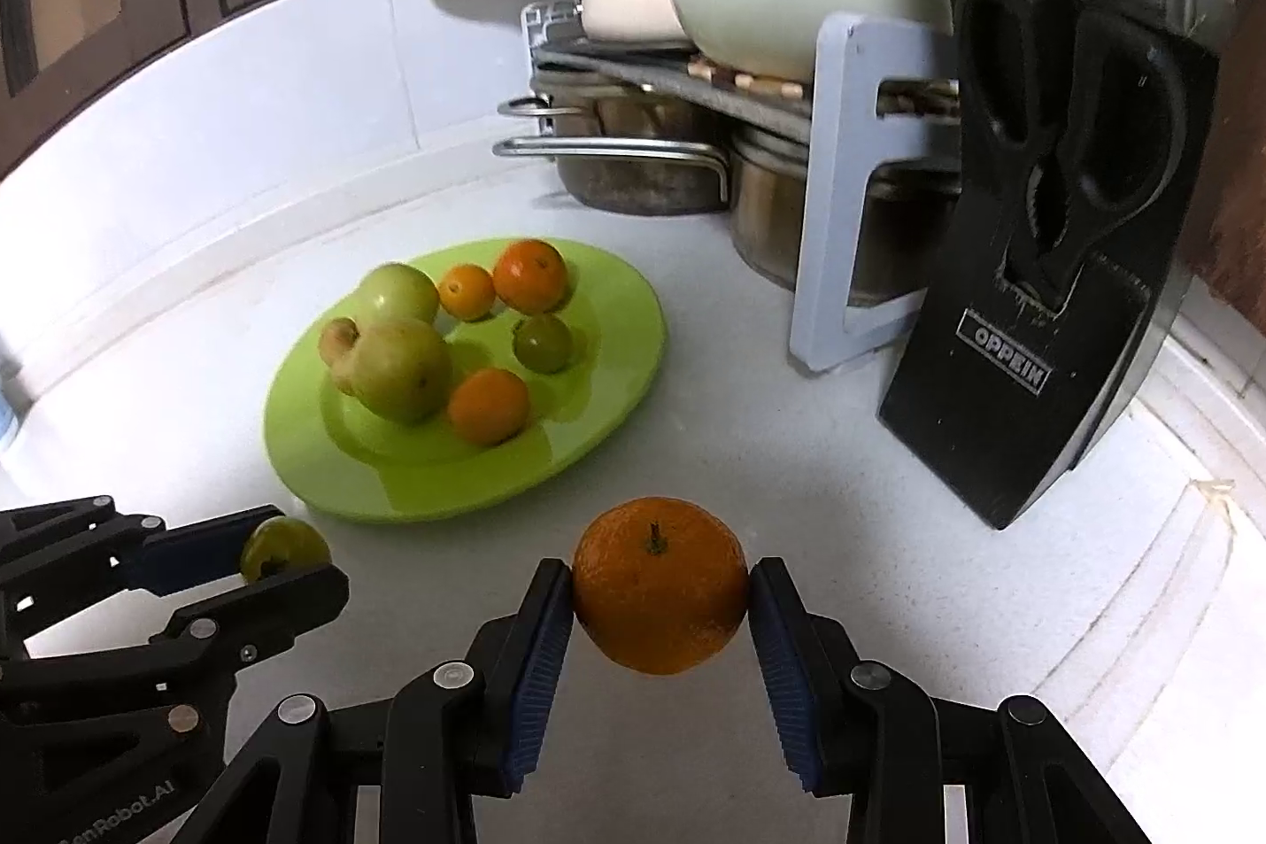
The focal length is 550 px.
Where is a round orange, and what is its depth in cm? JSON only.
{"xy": [487, 409], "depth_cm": 21.9}
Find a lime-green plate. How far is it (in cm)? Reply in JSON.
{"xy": [354, 465], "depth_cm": 22.1}
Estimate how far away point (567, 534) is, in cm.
20.8
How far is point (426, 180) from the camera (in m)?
0.47
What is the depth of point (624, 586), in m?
0.11
